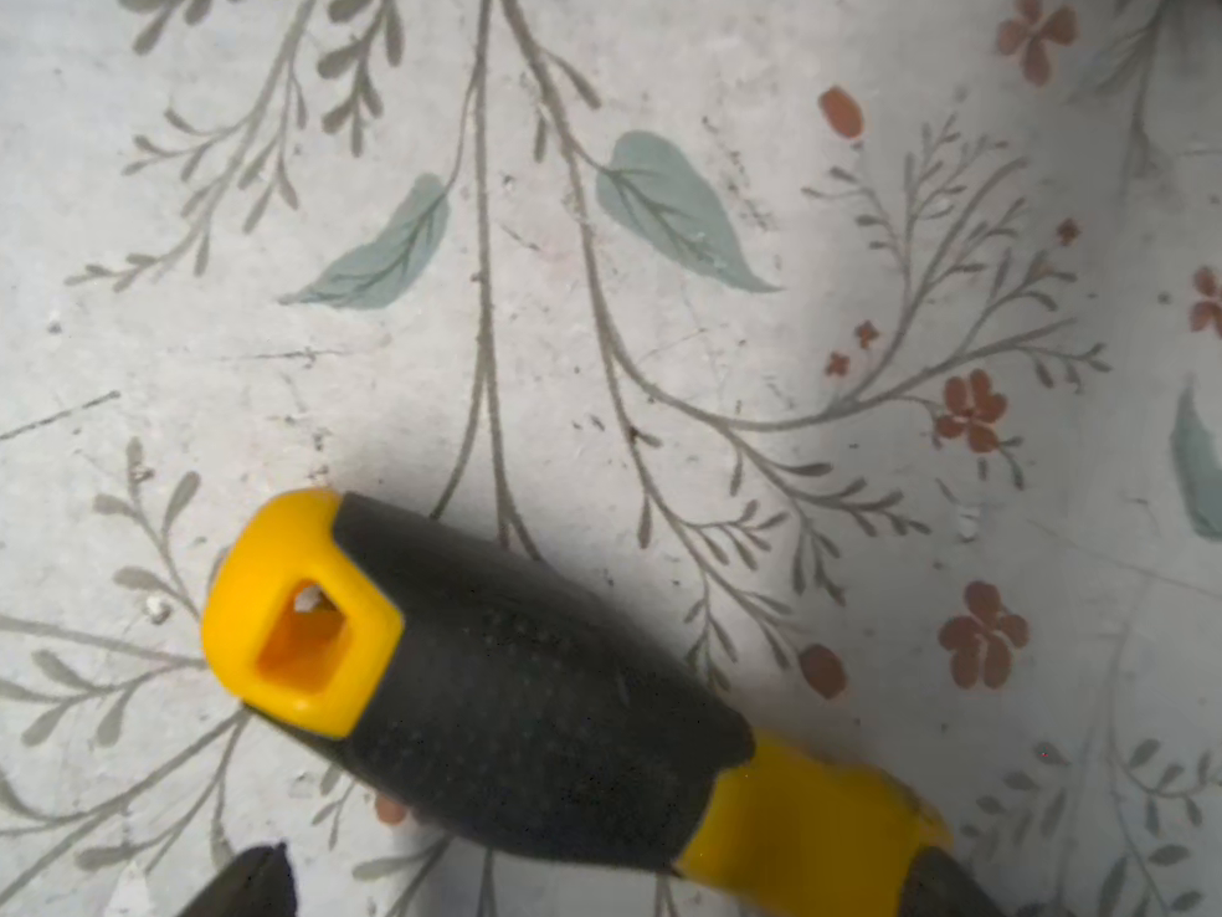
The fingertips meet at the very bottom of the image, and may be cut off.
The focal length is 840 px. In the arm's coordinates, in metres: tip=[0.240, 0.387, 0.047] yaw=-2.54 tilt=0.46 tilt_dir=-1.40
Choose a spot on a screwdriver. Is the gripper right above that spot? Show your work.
Screwdriver: at (520, 713)
Where the gripper would land: (576, 860)
Gap right in the image ≈ -0.007 m
Gap up in the image ≈ 0.018 m
Image right, in the arm's axes = (cos(yaw), sin(yaw)) = (cos(-2.54), sin(-2.54)) = (-0.824, -0.566)
Image up, in the arm's axes = (-sin(yaw), cos(yaw)) = (0.566, -0.824)
Move = gap right × image right + gap up × image up = -0.007 × (-0.824, -0.566) + 0.018 × (0.566, -0.824) = (0.016, -0.011) m
Target = tip + move = (0.240, 0.387) + (0.016, -0.011) = (0.256, 0.376) m
Length of the move = √(0.016² + (-0.011)²) = 0.019 m
Lined up (within 0.02 m)? 0.019 < 0.02, so yes
